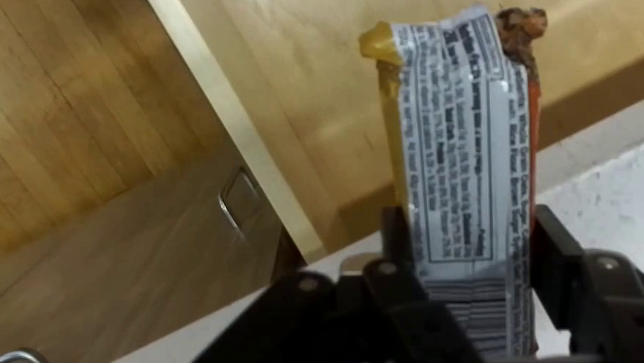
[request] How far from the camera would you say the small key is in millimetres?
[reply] No small key in view, so I can't say.
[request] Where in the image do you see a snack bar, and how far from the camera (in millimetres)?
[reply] (x=462, y=160), 140 mm
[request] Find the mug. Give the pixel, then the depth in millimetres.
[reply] I can't tell, because I don't see any mug.
